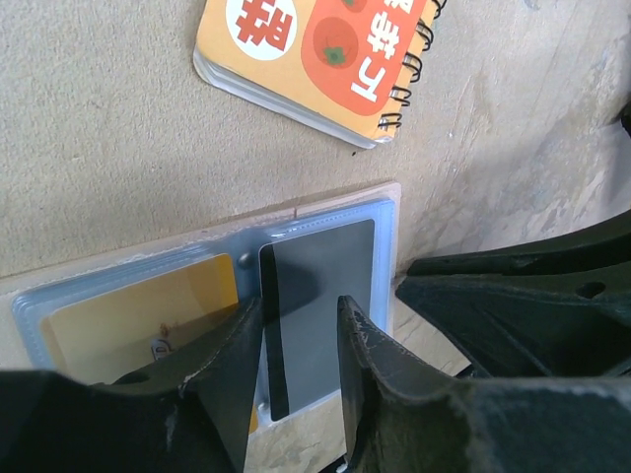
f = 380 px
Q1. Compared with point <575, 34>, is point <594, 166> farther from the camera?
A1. Yes

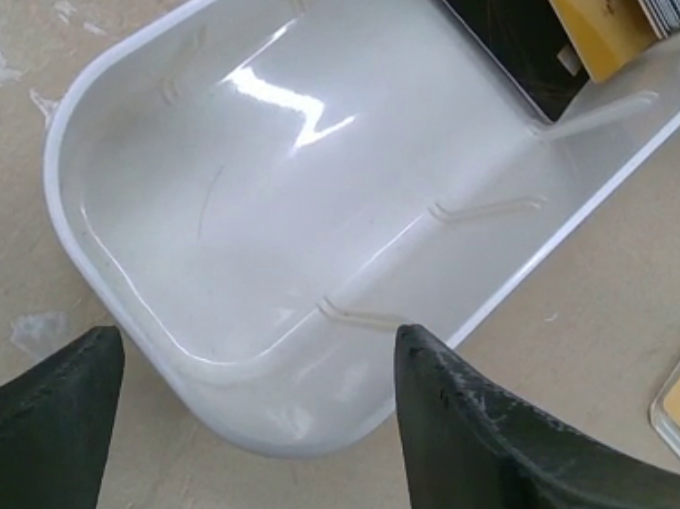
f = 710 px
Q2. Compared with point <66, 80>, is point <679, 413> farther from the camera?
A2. Yes

